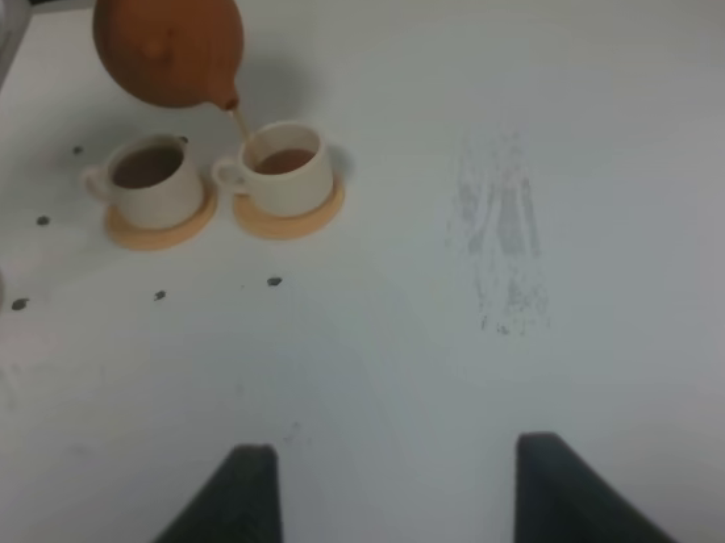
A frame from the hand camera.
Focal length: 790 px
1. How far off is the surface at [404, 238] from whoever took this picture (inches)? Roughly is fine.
19 in
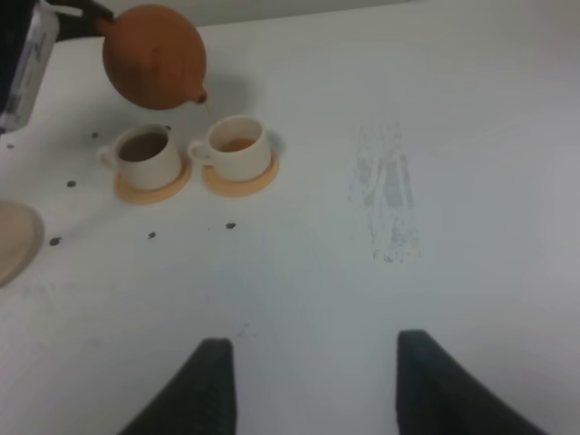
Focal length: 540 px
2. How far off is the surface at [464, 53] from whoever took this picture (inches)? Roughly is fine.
23 in
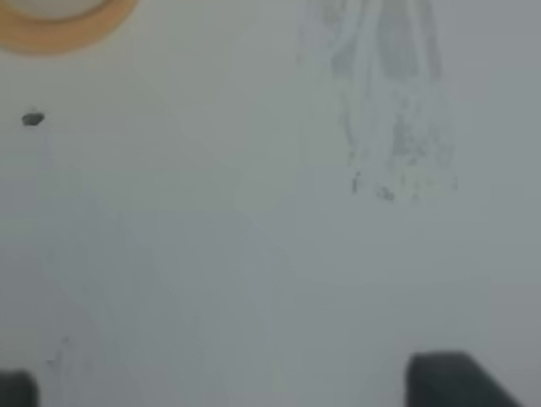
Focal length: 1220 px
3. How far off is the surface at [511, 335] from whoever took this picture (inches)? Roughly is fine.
16 in
